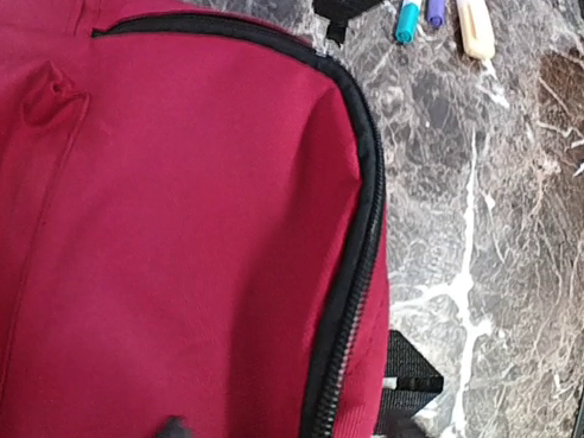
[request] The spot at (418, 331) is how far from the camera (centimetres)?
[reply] ~20.4 cm
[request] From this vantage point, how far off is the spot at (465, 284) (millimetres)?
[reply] ~213 mm
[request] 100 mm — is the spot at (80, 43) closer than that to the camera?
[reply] no
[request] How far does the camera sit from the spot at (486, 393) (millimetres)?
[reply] ~198 mm
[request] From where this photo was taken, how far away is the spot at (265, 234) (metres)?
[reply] ~0.142 m
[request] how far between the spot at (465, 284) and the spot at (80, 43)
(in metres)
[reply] ~0.261 m
